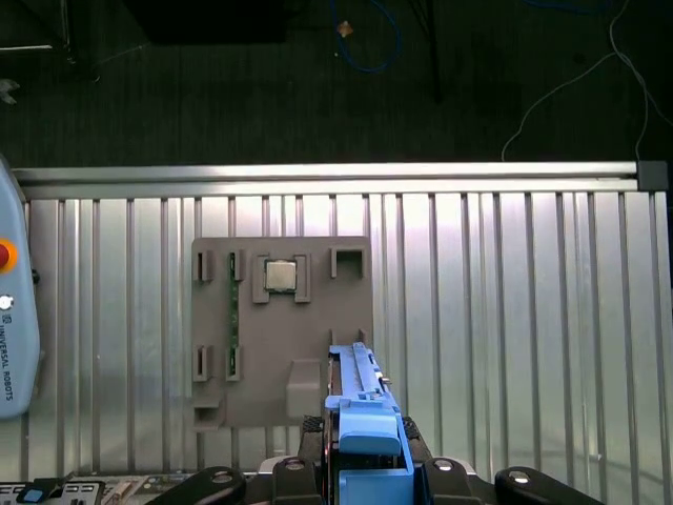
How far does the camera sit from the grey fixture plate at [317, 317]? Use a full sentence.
Relative to the camera, the grey fixture plate at [317, 317] sits at a depth of 48.0 cm.
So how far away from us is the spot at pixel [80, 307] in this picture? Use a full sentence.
The camera's distance to the spot at pixel [80, 307] comes out to 47.8 cm.
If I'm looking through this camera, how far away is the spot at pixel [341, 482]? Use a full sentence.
Measured from the camera, the spot at pixel [341, 482] is 11.8 cm away.
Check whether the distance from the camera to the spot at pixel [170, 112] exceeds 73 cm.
yes
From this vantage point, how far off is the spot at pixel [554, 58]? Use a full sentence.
The spot at pixel [554, 58] lies at roughly 135.8 cm from the camera.
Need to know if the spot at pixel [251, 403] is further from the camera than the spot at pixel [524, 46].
no
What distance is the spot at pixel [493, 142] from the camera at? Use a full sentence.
From where the picture was taken, the spot at pixel [493, 142] is about 133.1 cm away.
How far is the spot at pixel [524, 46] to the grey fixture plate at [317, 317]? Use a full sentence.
In the real scene, the spot at pixel [524, 46] and the grey fixture plate at [317, 317] are separated by 132.4 cm, point to point.
